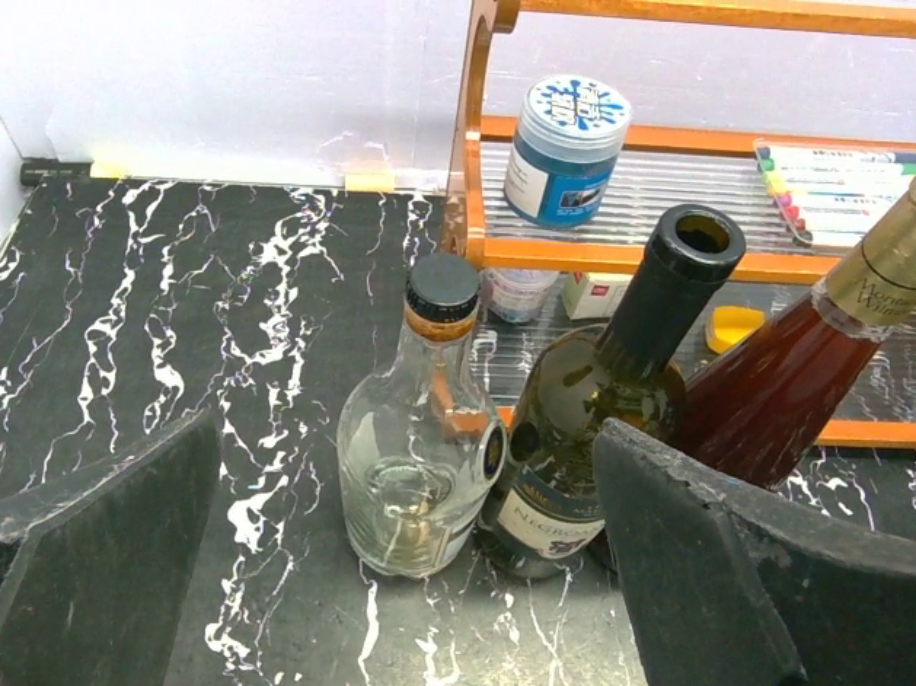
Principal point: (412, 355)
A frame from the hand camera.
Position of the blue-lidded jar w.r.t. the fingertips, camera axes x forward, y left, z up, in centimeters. (21.2, -9.7, 15.7)
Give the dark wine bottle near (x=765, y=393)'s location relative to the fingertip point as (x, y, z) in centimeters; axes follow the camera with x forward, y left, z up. (12.6, -15.8, 0.1)
